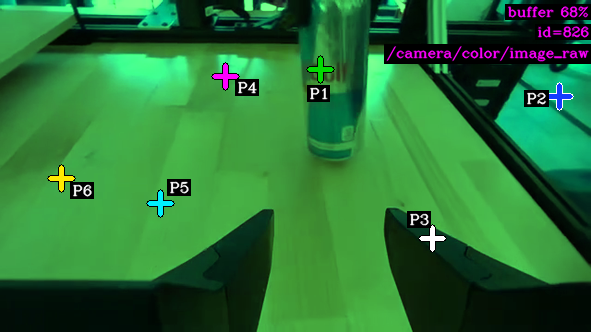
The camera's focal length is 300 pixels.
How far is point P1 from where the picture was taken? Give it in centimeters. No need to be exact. approx. 22 cm
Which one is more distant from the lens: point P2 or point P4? point P2
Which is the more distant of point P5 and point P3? point P5
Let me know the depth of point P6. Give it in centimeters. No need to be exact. approx. 25 cm
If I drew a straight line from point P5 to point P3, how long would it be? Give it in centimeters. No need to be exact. approx. 22 cm
